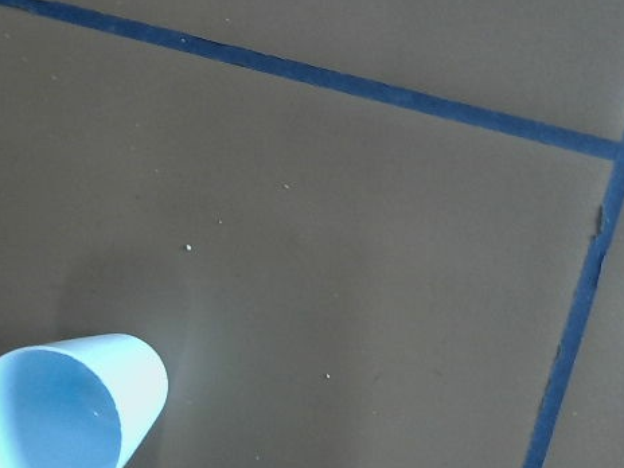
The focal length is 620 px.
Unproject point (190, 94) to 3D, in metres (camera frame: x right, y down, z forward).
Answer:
(-0.068, -0.078, 0.349)

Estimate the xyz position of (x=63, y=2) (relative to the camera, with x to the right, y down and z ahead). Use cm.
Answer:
(-14.0, -13.1, 35.6)

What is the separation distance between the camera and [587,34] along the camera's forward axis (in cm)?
32.1

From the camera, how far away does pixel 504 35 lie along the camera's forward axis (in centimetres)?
32.6

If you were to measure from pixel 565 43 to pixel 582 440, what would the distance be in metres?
0.210

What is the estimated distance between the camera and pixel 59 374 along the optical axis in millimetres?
346

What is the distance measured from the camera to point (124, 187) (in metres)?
0.356

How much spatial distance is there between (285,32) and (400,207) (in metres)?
0.114

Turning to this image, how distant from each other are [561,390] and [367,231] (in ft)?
0.439

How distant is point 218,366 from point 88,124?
157 mm

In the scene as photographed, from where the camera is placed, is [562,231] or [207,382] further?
[207,382]

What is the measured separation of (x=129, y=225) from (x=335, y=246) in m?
0.118

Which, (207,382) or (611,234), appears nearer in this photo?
(611,234)

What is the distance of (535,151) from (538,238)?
0.151 ft

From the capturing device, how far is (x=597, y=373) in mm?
327

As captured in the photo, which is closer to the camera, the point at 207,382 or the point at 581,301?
the point at 581,301

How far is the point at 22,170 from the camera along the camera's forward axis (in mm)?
363

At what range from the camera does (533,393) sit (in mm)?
332

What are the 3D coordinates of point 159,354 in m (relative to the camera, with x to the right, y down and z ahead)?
(-0.088, 0.069, 0.357)

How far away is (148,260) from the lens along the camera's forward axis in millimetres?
356

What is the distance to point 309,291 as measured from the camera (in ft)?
1.131
